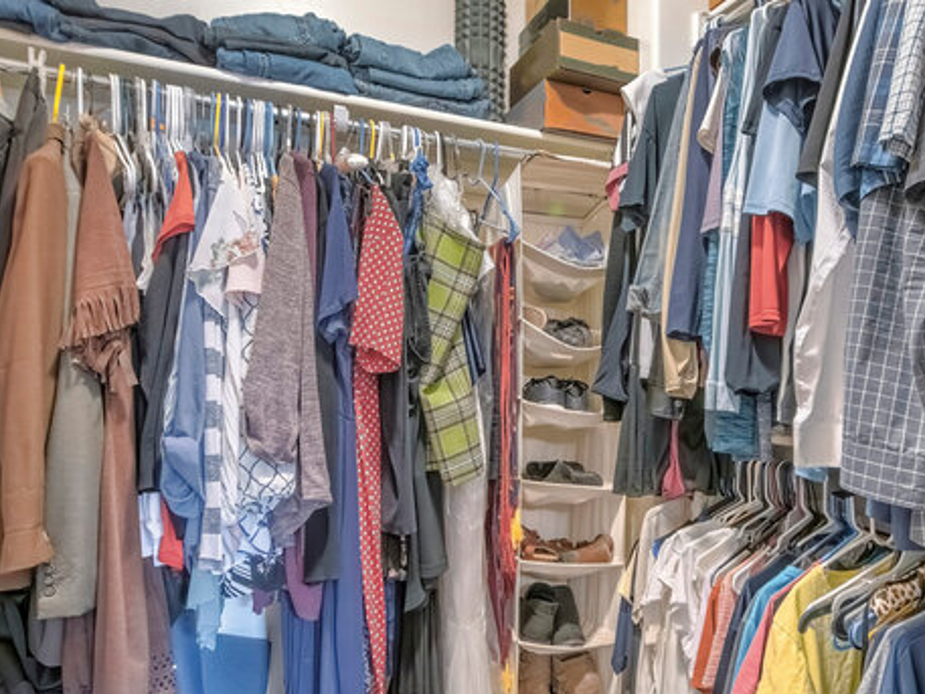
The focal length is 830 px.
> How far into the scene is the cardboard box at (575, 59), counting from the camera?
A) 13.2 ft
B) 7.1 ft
B
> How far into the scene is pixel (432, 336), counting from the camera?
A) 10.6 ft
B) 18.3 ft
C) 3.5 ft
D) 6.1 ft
D
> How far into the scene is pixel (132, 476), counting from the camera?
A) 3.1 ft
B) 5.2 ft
B
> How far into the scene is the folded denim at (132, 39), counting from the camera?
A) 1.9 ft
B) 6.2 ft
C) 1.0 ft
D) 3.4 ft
B
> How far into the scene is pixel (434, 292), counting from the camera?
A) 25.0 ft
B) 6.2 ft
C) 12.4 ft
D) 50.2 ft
B
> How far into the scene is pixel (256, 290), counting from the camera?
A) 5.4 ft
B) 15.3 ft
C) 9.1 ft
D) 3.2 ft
A
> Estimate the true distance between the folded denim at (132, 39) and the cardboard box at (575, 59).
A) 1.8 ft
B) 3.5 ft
B
